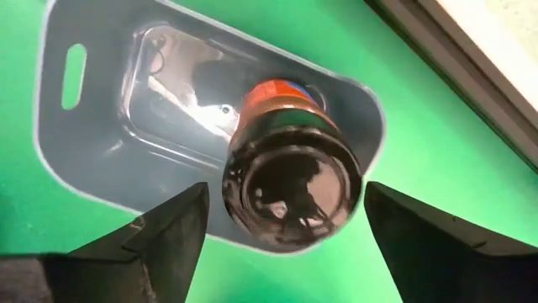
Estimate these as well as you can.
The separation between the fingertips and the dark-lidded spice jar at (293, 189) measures 0.028m.
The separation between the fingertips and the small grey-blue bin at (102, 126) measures 0.124m.
